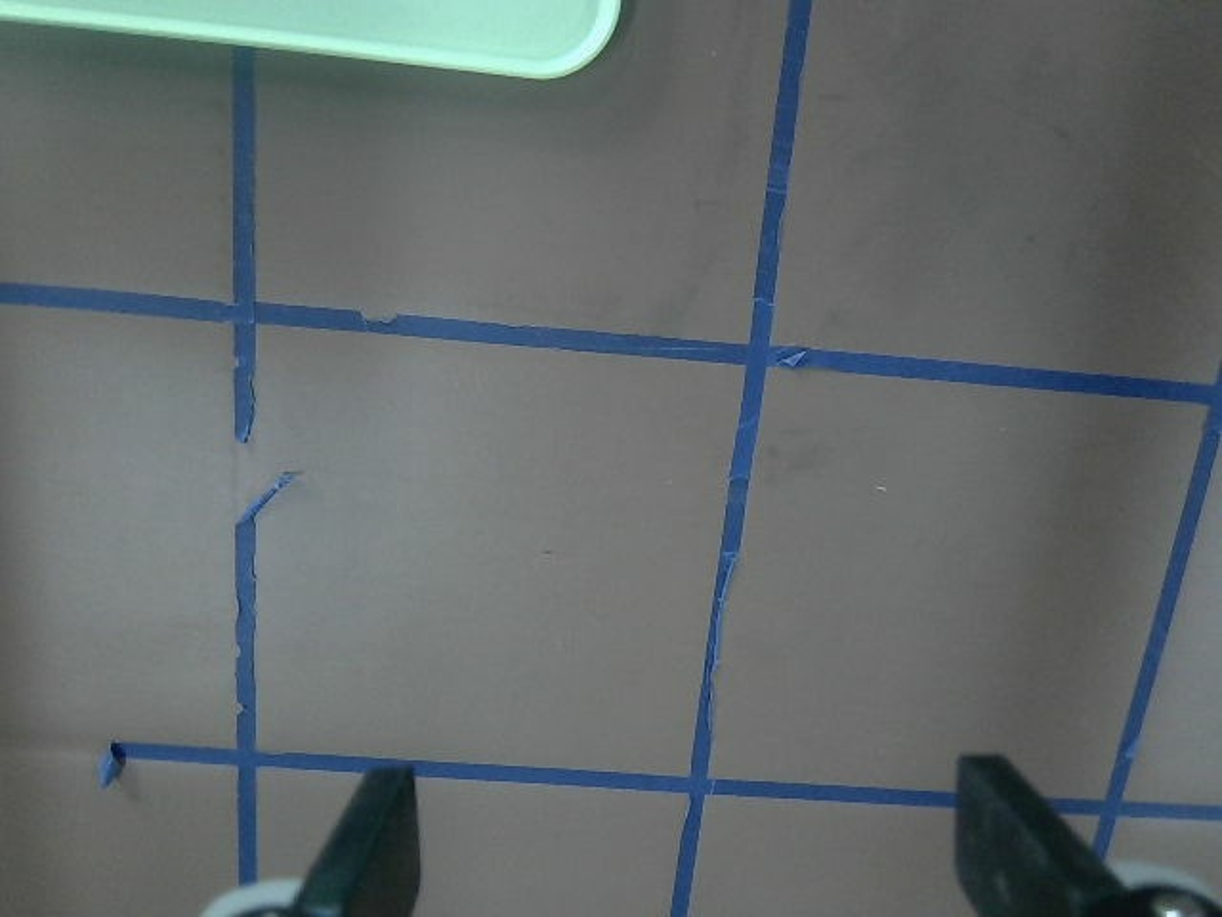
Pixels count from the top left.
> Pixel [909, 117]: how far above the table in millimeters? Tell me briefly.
Measured up from the table, pixel [909, 117] is at 0 mm.
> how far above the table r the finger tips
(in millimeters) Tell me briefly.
The tool tip's height over the table is 279 mm.
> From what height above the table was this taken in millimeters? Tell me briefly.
The lens's height over the table is 420 mm.
